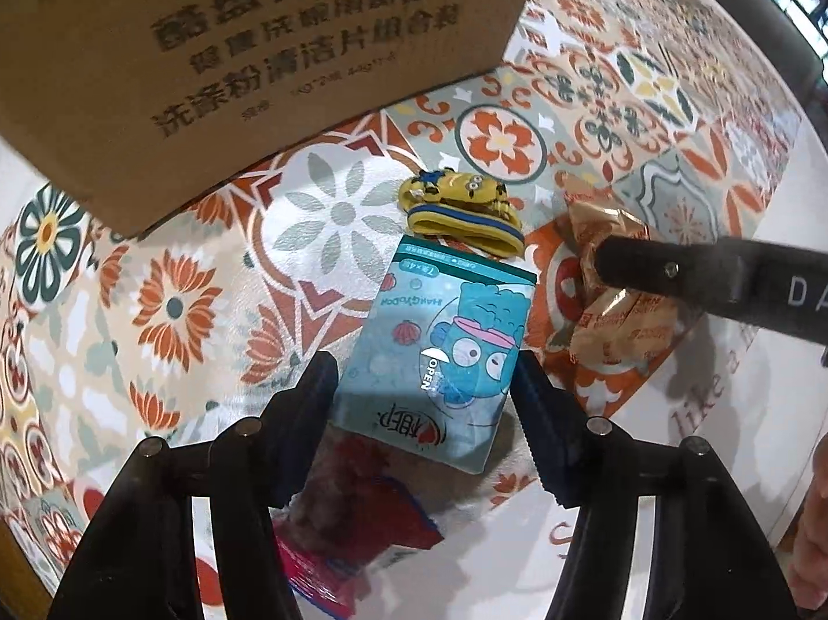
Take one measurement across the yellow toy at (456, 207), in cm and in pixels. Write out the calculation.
Real span ≈ 5.4 cm
Endpoints: (398, 190), (521, 226)
Span in pixels = √((521 − 398)² + (226 − 190)²) = 128 px
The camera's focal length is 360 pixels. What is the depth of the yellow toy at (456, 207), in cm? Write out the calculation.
Depth = focal length × real span ÷ span in pixels = 360 × 5.4 ÷ 128 = 15.2 cm
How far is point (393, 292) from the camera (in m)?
0.115
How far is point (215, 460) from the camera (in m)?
0.060
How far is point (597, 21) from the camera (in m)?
0.238
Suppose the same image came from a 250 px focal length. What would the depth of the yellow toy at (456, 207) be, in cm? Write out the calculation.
Depth = focal length × real span ÷ span in pixels = 250 × 5.4 ÷ 128 = 10.5 cm
